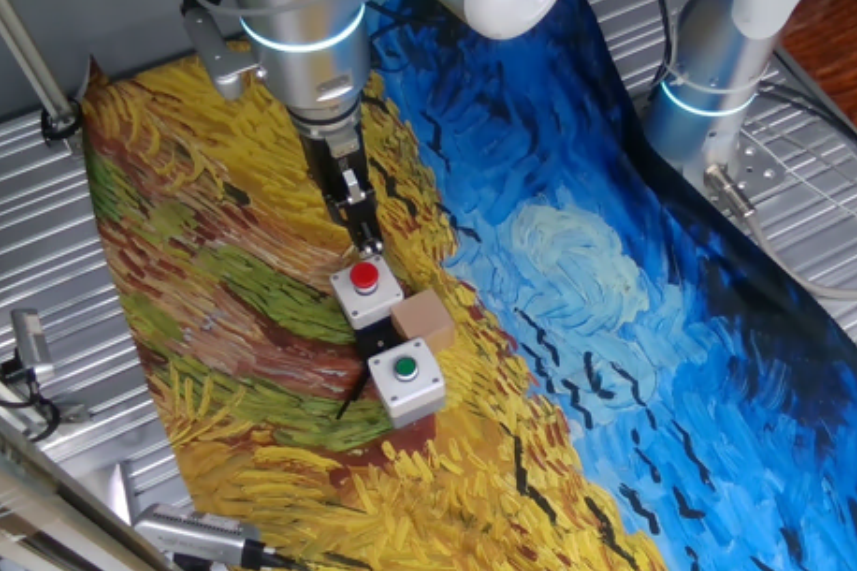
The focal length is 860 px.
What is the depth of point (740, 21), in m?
0.94
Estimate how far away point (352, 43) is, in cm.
70.4
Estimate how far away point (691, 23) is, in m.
0.99
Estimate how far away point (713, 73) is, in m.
1.02
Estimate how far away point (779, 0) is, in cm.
92.0
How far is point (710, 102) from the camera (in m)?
1.06
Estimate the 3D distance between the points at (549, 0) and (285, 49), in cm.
21.4
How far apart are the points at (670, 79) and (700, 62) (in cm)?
6.3
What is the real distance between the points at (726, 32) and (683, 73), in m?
0.09
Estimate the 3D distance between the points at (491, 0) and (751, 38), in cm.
46.5
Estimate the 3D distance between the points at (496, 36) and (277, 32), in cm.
16.8
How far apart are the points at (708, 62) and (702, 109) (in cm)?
7.5
